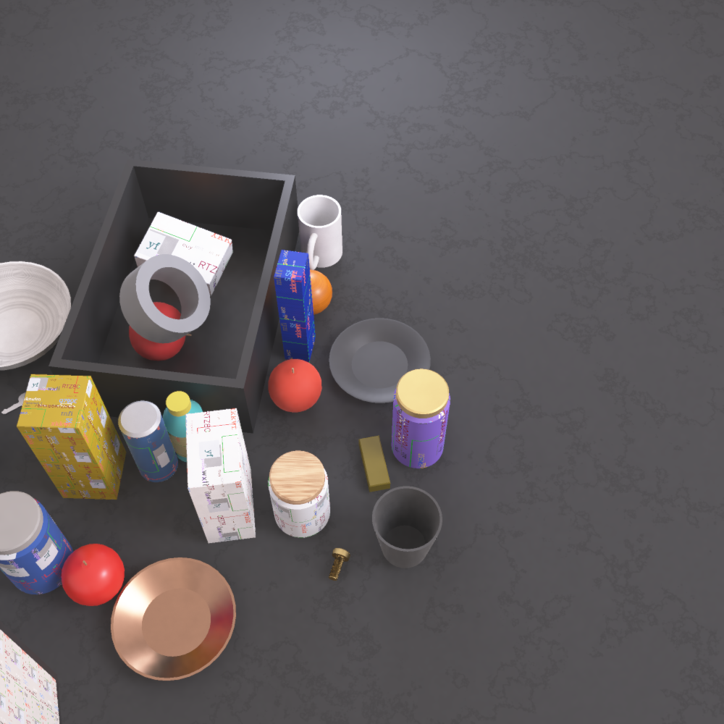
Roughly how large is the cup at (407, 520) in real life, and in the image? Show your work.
True span: about 9.2 cm
Edges: (395, 488), (422, 559)
Apparent span = sqrt((422 - 395)^2 + (559 - 488)^2) = 76 px
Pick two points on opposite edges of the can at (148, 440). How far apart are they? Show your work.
True span: about 5.1 cm
Edges: (129, 449), (167, 433)
Apparent span = sqrt((167 - 129)^2 + (449 - 433)^2) = 41 px
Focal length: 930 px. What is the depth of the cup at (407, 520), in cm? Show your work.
Depth = focal length * true span / apparent span = 930 * 9.2 / 76 = 112.6 cm
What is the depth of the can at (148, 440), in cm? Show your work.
Depth = focal length * true span / apparent span = 930 * 5.1 / 41 = 115.7 cm
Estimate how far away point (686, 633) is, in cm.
113.8
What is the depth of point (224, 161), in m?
1.58
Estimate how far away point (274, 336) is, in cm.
137.1
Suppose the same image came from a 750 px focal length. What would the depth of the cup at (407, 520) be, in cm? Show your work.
Depth = focal length * true span / apparent span = 750 * 9.2 / 76 = 90.8 cm
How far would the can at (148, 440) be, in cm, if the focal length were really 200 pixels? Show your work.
Depth = focal length * true span / apparent span = 200 * 5.1 / 41 = 24.9 cm
